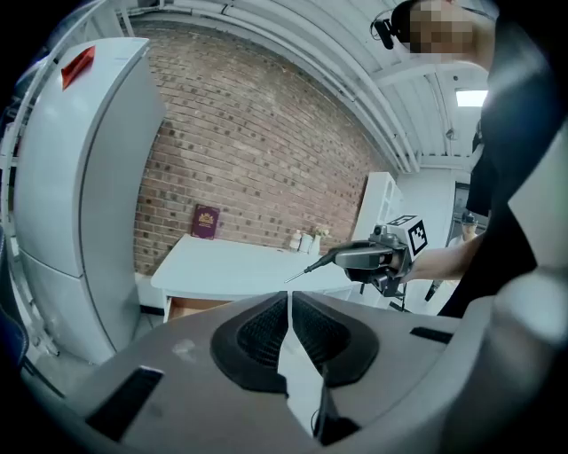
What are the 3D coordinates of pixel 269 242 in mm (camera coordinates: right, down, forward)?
(-150, 131, 1132)

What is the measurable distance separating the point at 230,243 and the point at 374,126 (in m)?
2.183

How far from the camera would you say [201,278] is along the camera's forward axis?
1.436 ft

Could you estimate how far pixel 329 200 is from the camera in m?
1.376

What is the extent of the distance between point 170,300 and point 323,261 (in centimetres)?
58.6

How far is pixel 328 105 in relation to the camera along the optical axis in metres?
1.117

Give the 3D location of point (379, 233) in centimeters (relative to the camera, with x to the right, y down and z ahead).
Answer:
(19.0, 1.3, 24.5)

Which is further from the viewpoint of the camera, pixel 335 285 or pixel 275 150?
pixel 275 150

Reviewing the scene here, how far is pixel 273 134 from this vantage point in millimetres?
935

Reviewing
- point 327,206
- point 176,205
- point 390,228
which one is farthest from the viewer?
point 327,206

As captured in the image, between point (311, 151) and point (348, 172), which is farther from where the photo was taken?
point (348, 172)

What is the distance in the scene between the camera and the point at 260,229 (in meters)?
1.067

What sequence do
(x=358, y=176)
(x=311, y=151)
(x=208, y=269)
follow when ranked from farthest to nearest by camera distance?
1. (x=358, y=176)
2. (x=311, y=151)
3. (x=208, y=269)

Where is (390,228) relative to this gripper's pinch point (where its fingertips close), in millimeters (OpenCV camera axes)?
(193, -51, 113)

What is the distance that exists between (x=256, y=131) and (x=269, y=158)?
227mm

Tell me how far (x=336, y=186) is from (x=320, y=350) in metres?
1.513

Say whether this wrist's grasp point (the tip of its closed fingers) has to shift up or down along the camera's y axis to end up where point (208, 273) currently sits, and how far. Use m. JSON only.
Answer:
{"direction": "down", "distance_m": 0.137}

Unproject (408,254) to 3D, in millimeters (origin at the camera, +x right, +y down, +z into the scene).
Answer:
(212, 49, 185)

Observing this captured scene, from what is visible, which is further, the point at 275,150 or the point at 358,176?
the point at 358,176

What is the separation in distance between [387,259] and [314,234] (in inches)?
42.02

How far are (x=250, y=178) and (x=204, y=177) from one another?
322mm

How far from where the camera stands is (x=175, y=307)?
17.19 inches

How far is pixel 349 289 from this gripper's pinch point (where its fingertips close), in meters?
0.958

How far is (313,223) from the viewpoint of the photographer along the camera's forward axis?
4.374ft

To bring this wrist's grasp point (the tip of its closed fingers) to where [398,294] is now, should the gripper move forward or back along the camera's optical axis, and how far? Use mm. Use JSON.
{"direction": "forward", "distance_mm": 109}

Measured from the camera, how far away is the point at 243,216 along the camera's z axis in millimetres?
979

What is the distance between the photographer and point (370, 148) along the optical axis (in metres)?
1.599
